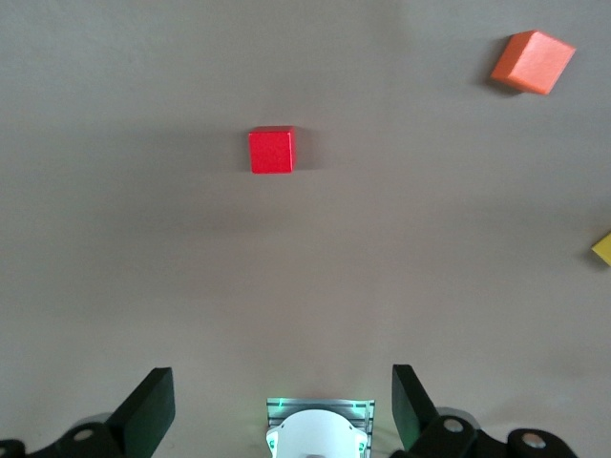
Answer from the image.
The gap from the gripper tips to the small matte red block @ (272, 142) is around 31.4 cm.
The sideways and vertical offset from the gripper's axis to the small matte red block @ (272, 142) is 3.2 cm left and 14.3 cm up.
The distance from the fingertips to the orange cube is 41.0 cm.
